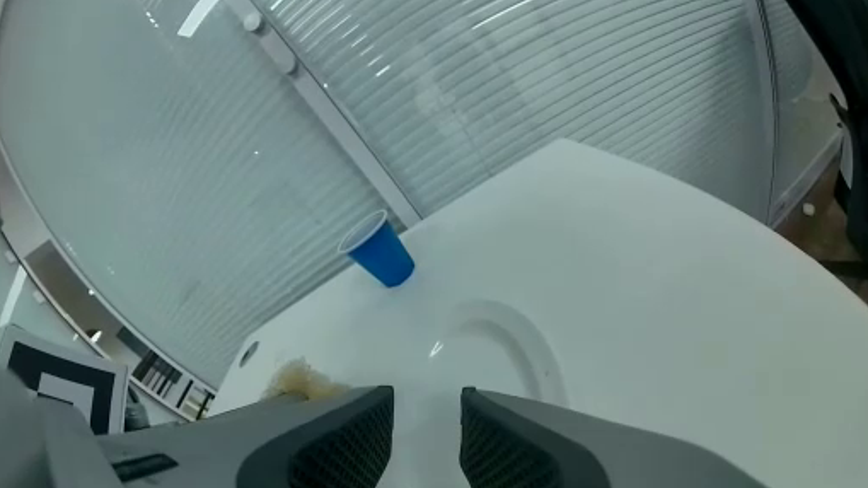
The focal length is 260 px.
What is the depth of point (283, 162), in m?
0.41
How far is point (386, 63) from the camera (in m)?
0.35
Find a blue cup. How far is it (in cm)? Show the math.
Location: (382, 253)
Edges: (364, 268), (398, 235)
Apparent span = √((398 - 364)² + (268 - 235)²) = 47 px
True span ≈ 5.4 cm
Distance from the camera = focal length × true span / apparent span = 260 × 5.4 / 47 = 29.9 cm
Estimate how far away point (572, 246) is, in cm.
19.8
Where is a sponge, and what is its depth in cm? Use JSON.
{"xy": [292, 377], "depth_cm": 17.6}
